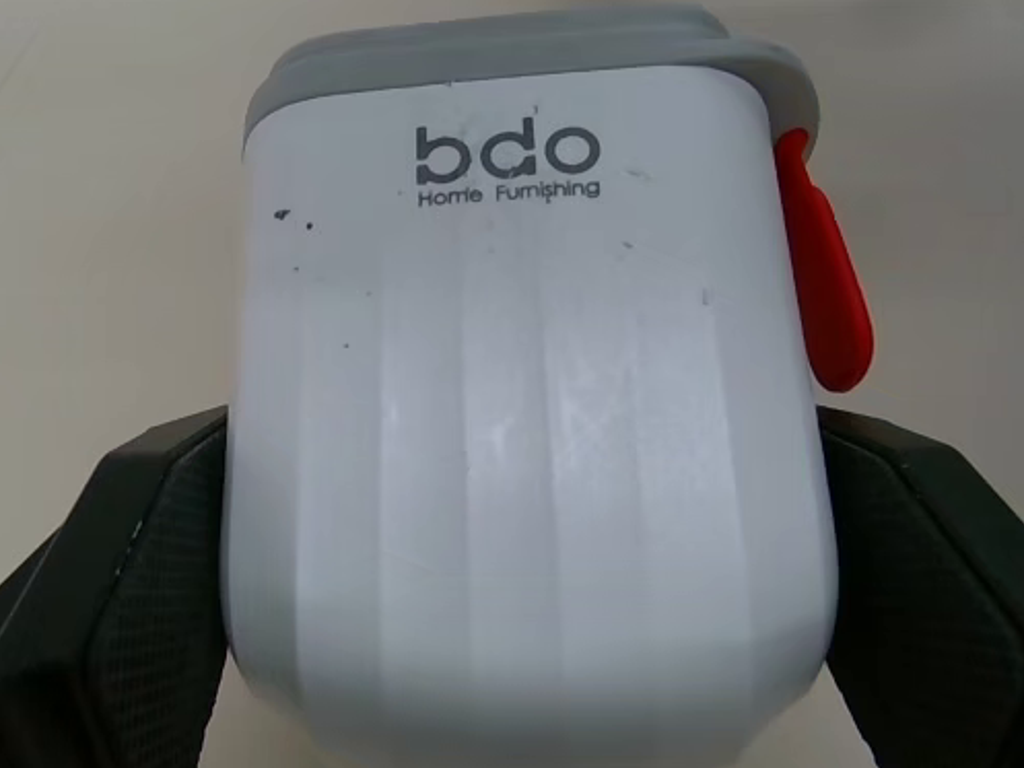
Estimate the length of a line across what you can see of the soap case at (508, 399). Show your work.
Physical size ~ 5.8 cm
Endpoints: (238, 384), (816, 417)
Apparent size = sqrt((816 - 238)**2 + (417 - 384)**2) = 579 px
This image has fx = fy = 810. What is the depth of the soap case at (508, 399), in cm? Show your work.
Distance from the camera = focal length * physical size / apparent size = 810 * 5.8 / 579 = 8.1 cm
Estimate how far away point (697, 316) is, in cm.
7.9
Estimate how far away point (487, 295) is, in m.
0.081
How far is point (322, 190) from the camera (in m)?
0.090
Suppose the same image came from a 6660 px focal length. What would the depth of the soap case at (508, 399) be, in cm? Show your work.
Distance from the camera = focal length * physical size / apparent size = 6660 * 5.8 / 579 = 66.7 cm
